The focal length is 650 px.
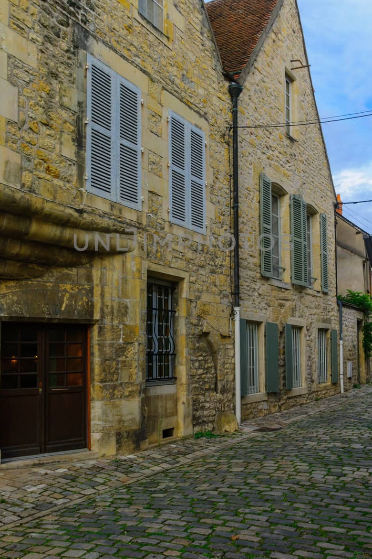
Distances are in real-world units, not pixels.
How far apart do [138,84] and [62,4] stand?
1.68m

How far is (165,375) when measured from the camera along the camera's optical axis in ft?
30.7

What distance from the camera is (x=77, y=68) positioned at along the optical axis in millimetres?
7369

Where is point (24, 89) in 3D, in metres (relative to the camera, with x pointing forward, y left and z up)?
(6.57, 1.66, 1.95)

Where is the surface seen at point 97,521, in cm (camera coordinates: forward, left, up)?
(528, 70, -191)

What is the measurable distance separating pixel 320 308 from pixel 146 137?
30.0 feet

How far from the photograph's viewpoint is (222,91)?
36.7 ft

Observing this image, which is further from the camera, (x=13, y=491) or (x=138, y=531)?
(x=13, y=491)

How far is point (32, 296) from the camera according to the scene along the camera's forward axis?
273 inches

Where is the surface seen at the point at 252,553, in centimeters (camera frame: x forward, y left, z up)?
(449, -44, -182)

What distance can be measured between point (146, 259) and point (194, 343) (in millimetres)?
1892

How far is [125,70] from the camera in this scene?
8268mm

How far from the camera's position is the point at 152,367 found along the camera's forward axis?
904 cm

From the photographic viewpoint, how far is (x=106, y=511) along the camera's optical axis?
5.60 m

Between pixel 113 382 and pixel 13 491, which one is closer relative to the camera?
pixel 13 491

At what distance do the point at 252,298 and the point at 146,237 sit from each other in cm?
416

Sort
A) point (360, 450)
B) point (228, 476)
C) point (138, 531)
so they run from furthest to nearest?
point (360, 450) → point (228, 476) → point (138, 531)

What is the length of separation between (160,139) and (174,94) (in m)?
0.91

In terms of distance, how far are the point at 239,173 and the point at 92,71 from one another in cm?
474

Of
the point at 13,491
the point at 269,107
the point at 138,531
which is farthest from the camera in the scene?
the point at 269,107

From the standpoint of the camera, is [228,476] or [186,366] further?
[186,366]

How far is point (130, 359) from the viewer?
811cm

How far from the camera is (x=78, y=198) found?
24.0 feet
